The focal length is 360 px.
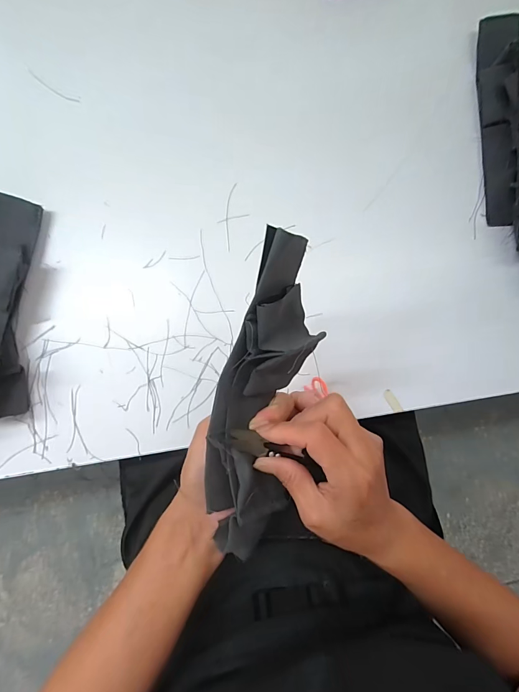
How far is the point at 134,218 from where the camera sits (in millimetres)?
365

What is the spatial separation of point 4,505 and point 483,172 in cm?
141.9

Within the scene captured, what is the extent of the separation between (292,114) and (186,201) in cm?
14.4

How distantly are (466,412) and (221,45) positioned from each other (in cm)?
119.0

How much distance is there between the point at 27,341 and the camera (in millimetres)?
354

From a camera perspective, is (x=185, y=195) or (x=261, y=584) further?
(x=185, y=195)

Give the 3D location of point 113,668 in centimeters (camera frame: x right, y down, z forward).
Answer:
(-9.4, 20.9, 22.0)

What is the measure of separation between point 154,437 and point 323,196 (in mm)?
294

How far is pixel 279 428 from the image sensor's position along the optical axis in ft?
0.721

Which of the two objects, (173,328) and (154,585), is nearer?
(154,585)

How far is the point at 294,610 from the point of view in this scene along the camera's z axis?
27.4cm

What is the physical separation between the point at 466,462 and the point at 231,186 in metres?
1.205

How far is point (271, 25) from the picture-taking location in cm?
39.6

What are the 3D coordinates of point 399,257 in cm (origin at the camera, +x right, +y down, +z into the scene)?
(14.8, -9.1, 37.4)

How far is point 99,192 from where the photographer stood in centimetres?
36.5

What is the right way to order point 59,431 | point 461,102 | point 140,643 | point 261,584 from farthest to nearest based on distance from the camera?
point 461,102 > point 59,431 > point 261,584 > point 140,643

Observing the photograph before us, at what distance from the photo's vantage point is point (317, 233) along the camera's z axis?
14.54 inches

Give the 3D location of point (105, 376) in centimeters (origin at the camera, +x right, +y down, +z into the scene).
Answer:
(-14.6, 3.1, 35.4)

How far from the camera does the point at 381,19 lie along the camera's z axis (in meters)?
0.392

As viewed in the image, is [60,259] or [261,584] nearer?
[261,584]

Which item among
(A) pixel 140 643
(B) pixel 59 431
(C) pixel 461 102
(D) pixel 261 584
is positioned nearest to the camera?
(A) pixel 140 643

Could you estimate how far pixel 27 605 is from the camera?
1136 mm

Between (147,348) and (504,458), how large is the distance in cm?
129.3
